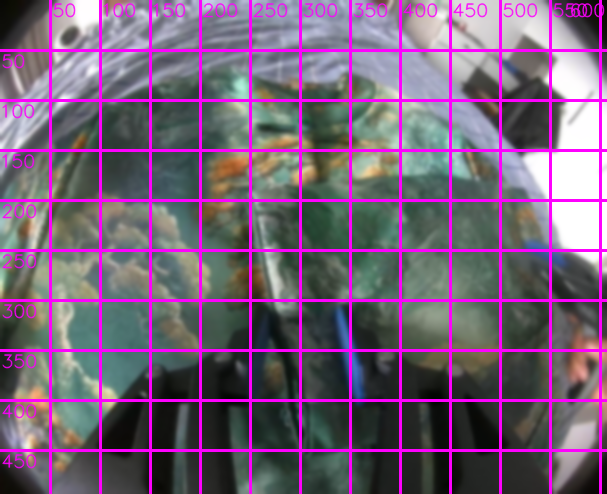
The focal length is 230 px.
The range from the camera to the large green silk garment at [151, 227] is 110 mm.
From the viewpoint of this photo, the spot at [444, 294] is 114 mm away.
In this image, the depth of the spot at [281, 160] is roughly 146 mm.
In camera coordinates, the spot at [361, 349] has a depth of 77 mm.
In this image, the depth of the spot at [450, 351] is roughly 101 mm.
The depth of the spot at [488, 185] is 161 mm.
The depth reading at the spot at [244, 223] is 126 mm.
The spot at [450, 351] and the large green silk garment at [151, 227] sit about 177 mm from each other.
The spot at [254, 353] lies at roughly 76 mm from the camera.
